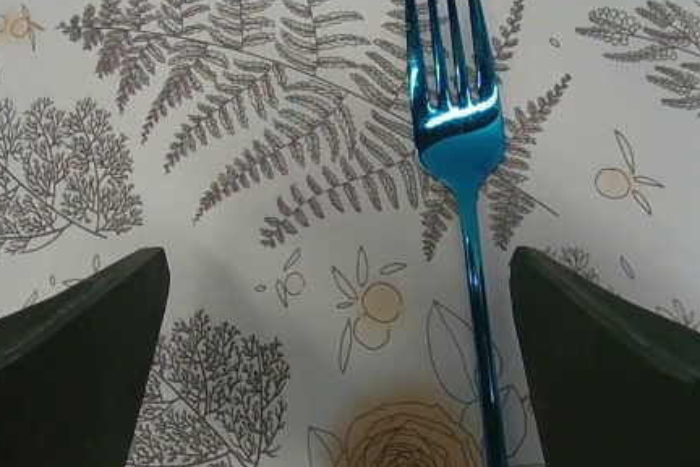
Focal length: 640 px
- the light-blue fork seen at (459, 127) left-right relation to gripper: Right.
- remaining gripper advance to the light-blue fork seen at (459, 127): 4 cm.
